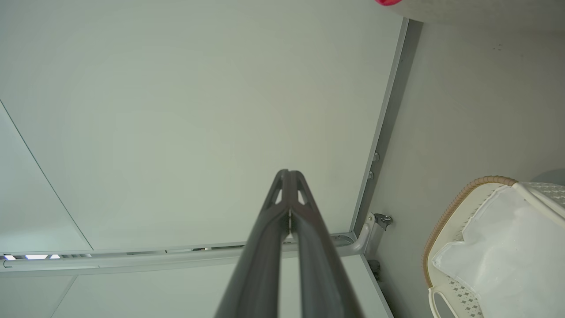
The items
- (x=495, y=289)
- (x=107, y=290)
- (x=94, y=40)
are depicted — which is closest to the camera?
(x=495, y=289)

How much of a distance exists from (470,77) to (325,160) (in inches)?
18.44

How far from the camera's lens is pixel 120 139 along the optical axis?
0.69m

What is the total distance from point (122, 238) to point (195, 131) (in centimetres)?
62.4

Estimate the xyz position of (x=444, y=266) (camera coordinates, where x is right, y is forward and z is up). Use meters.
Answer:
(0.336, 0.436, -0.224)

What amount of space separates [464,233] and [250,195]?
0.66m

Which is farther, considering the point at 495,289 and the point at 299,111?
the point at 299,111

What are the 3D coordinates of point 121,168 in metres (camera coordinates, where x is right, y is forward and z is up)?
(-0.559, 0.739, -0.034)

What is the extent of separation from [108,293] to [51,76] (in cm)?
71.8

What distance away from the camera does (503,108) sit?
0.42 meters

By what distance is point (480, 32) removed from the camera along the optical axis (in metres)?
0.45

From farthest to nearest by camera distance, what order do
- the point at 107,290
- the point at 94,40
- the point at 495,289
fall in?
the point at 107,290 > the point at 94,40 > the point at 495,289

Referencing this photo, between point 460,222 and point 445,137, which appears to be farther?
point 445,137

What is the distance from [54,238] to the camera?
0.81m

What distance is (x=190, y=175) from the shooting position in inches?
30.91

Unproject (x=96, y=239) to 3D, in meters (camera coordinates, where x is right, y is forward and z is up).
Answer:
(-0.792, 0.896, -0.346)

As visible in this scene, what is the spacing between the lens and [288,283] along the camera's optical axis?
30.73 inches

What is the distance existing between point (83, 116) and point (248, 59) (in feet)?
1.76

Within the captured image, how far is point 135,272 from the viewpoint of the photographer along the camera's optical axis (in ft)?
2.61

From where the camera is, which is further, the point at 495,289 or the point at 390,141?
the point at 390,141

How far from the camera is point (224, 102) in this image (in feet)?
2.20

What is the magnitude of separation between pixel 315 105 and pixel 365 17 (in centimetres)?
27.5

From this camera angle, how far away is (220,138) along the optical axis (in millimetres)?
728
